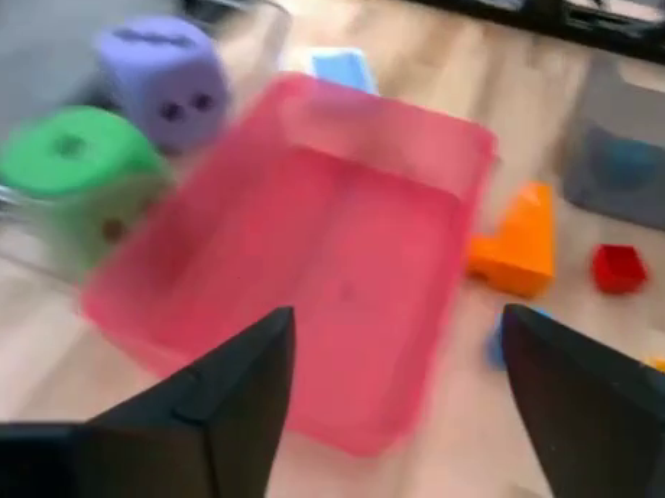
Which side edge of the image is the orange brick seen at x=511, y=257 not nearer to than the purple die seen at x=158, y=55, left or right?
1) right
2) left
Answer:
2)
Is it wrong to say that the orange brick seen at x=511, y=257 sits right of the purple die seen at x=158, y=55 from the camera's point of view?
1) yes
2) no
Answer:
2)
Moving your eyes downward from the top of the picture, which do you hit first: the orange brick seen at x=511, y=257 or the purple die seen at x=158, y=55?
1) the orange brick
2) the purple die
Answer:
2)
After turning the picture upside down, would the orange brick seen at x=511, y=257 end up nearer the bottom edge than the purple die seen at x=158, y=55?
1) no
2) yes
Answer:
1)
